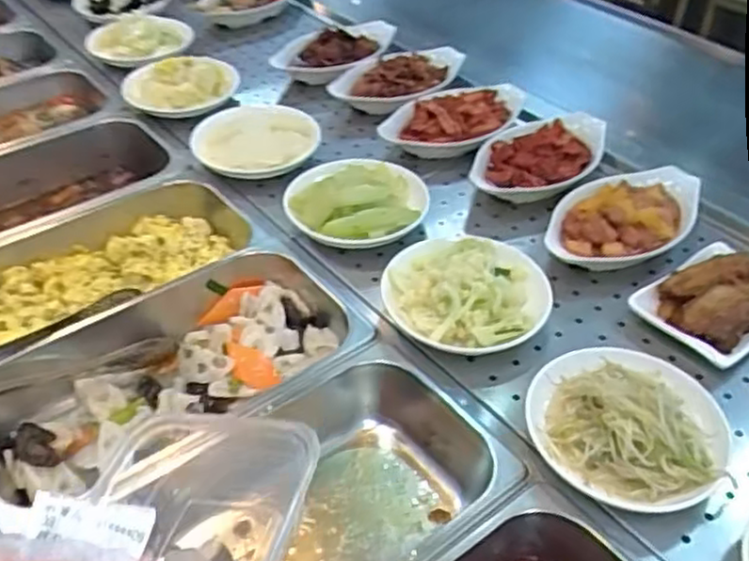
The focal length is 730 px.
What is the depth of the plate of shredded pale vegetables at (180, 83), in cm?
94.5
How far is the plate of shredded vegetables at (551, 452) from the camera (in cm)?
55.4
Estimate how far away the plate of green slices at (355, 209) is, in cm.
76.1
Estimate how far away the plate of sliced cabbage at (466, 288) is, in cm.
65.0
